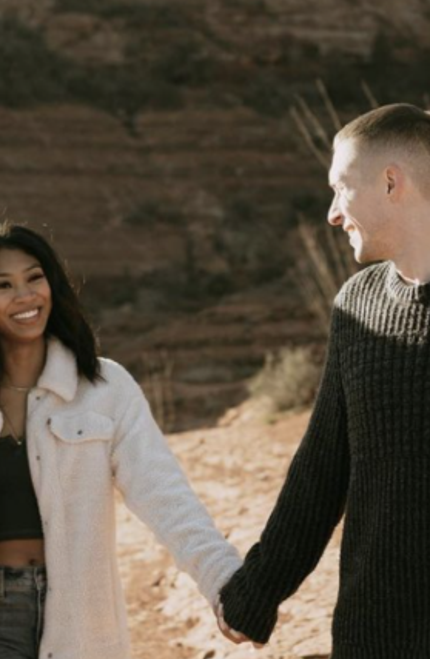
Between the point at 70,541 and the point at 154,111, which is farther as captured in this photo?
the point at 154,111

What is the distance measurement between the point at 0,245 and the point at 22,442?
0.43 m

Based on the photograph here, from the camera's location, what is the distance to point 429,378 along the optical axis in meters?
2.71

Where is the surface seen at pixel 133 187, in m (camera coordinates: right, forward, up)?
(-1.78, 33.49, 3.09)

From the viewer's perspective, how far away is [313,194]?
109ft

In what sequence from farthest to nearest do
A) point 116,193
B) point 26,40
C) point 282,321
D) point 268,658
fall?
point 26,40 > point 116,193 > point 282,321 > point 268,658

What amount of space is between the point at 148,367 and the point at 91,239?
32.6 feet

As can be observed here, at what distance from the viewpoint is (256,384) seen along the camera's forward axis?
14.5 meters

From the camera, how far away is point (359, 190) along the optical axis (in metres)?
2.80

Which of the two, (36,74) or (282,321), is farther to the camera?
(36,74)

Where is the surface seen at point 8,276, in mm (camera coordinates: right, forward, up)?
(-442, 3264, 113)

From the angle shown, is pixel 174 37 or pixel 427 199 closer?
pixel 427 199

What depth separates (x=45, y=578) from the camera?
10.4 feet

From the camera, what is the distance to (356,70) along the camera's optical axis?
41.1 metres

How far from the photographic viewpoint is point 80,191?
33.0m

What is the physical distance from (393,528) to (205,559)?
664 millimetres

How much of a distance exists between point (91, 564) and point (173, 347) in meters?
20.5

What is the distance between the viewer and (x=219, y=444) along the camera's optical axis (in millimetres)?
12485

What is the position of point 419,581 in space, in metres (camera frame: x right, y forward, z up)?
(0.37, 2.71, -0.45)

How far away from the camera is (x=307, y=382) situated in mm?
13174

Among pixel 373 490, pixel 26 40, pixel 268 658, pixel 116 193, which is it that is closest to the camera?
pixel 373 490

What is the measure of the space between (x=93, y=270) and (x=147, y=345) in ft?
21.1

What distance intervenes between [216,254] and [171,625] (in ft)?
75.7
